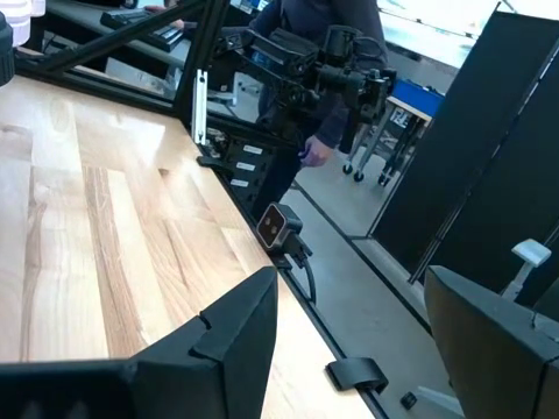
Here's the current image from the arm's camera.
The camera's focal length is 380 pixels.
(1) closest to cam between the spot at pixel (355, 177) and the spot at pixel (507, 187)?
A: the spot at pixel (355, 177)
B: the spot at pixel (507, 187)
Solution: B
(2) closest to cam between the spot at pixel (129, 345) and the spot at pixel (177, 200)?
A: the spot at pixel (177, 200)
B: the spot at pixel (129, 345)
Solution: B
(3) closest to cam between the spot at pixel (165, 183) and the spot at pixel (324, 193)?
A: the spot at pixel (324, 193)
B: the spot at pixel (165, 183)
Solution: B
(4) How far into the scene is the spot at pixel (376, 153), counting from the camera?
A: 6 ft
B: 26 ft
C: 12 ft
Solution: C
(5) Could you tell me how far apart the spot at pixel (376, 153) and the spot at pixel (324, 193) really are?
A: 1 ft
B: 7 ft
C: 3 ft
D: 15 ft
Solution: C
